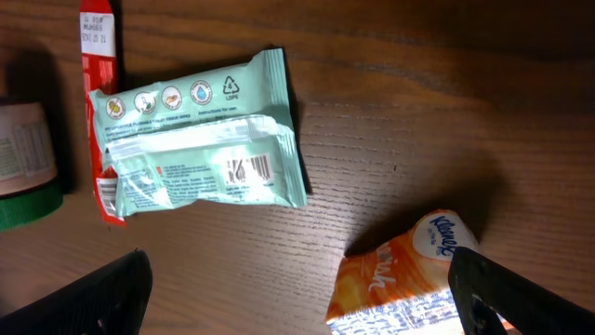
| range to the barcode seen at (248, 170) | 168 millimetres |
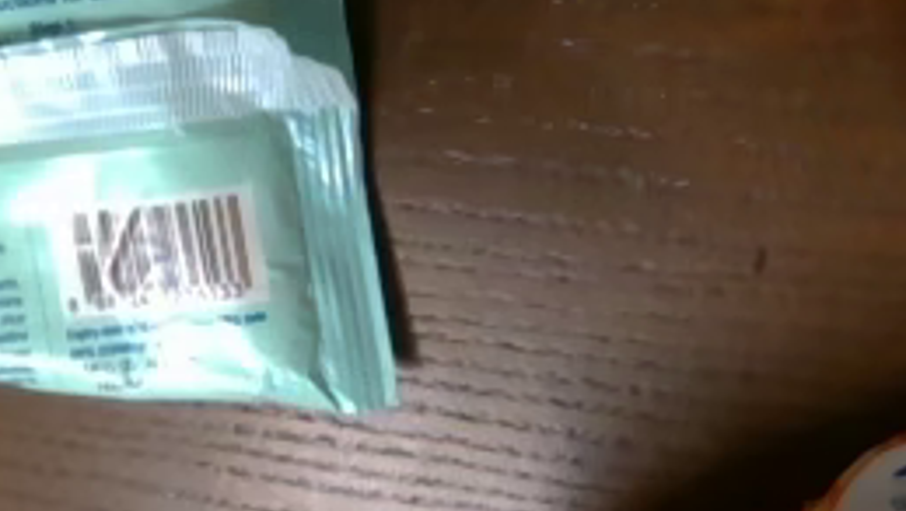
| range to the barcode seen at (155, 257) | 153 millimetres |
